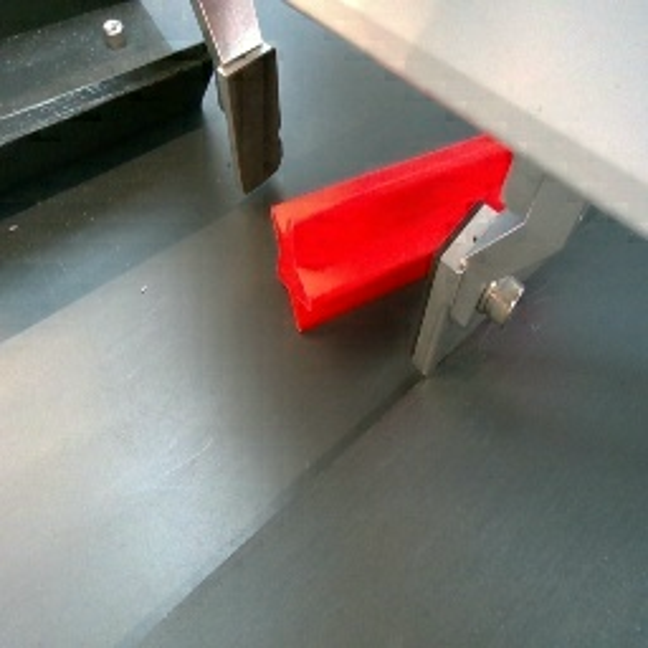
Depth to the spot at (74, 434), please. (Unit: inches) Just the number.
4.9

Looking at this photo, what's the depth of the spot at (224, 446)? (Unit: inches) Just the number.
5.0

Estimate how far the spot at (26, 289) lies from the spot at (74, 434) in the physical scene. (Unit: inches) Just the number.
2.0

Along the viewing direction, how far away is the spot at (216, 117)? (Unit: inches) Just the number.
7.5

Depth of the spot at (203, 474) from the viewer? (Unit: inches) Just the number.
4.8

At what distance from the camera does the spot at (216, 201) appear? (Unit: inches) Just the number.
6.6

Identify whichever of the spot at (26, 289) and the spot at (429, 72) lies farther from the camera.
spot at (26, 289)

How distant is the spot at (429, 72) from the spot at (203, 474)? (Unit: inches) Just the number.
4.0

